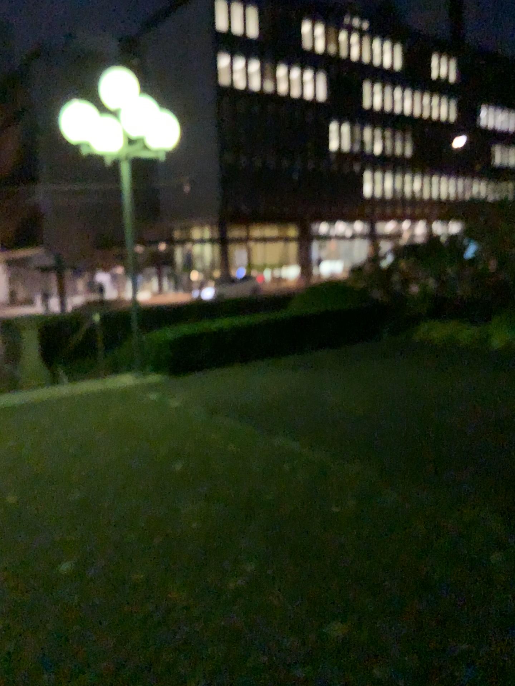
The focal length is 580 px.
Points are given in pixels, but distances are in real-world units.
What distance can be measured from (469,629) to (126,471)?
281cm

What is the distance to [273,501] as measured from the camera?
3803 mm

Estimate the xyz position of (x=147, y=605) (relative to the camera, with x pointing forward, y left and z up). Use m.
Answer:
(2.69, 0.50, -1.25)

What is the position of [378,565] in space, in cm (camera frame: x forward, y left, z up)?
(294, -61, -116)

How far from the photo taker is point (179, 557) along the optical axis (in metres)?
3.10

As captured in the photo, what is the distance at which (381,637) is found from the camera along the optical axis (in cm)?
238

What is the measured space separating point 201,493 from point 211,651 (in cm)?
166

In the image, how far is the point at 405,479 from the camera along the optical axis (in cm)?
407

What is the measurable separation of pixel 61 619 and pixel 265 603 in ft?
3.03

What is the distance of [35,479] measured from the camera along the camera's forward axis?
14.4 ft

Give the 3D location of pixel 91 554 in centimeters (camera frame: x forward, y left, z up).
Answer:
(319, 91, -120)

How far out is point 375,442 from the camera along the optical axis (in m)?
4.90

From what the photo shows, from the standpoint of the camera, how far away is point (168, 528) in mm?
3467

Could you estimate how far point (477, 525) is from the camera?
10.6 feet

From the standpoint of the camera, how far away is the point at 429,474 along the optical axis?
4.14 metres
